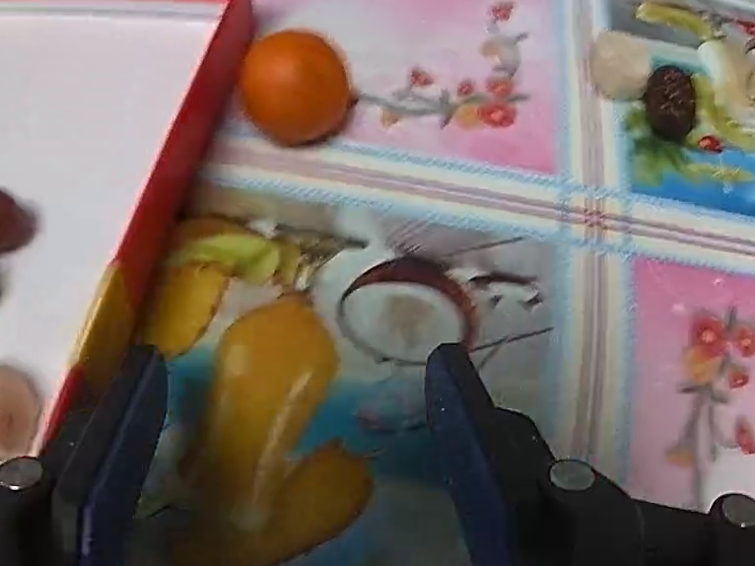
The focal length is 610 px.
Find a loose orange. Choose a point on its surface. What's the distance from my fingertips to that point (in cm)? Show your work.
Where the fingertips would meet: at (297, 374), depth ≈ 12.9 cm
Loose orange: at (296, 88), depth ≈ 16.0 cm
Forward = object depth − fingertip depth = 16.0 − 12.9 = 3.1 cm
Right of the fingertips ≈ 0.0 cm
Down from the fingertips ≈ -6.8 cm
Total distance = √(forward² + right² + down²) = √(3.1² + 0.0² + (-6.8)²) = 7.5 cm
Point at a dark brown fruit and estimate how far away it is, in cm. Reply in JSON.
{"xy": [670, 98], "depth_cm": 16.2}
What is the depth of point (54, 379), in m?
0.134
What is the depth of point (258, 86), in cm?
16.2
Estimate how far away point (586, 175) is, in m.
0.164
